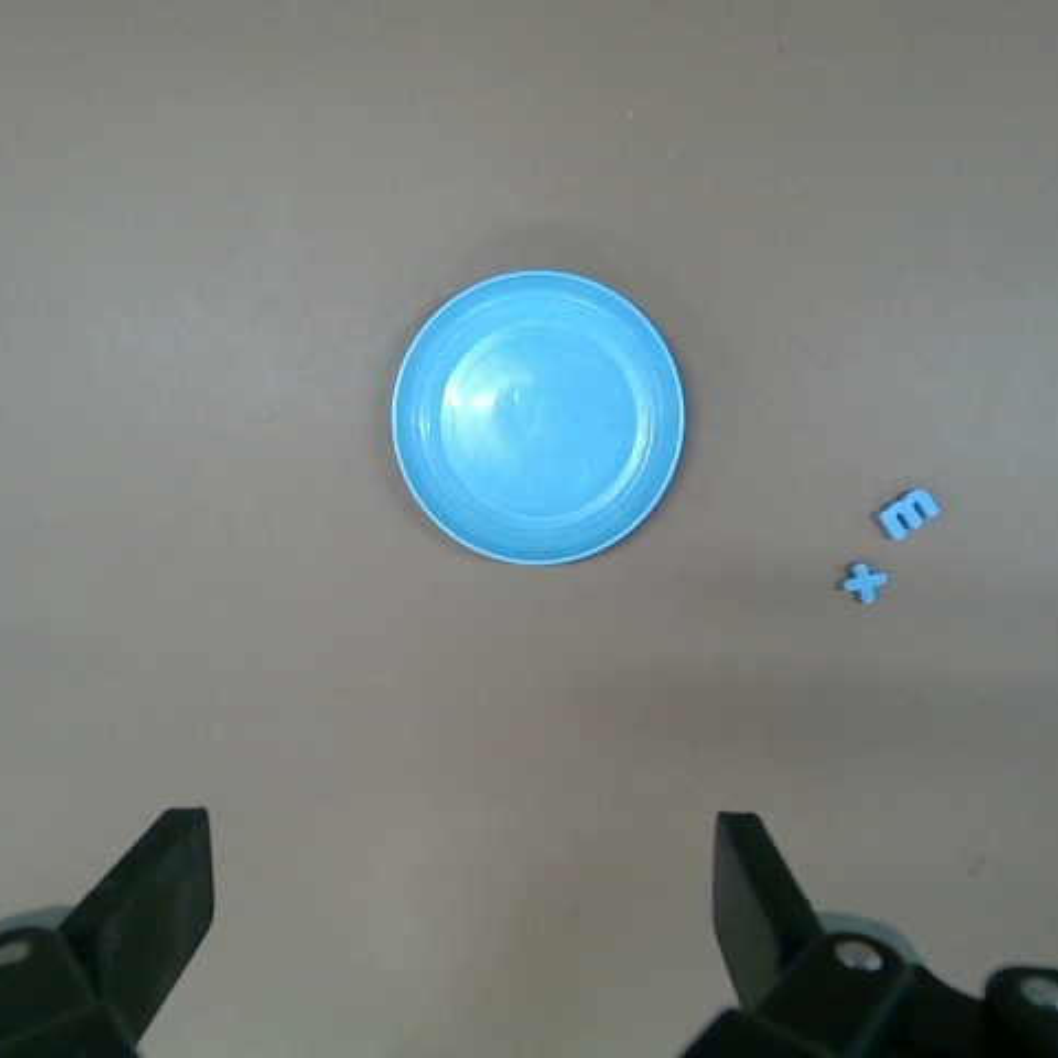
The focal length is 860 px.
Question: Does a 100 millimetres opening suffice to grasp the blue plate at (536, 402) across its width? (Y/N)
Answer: N

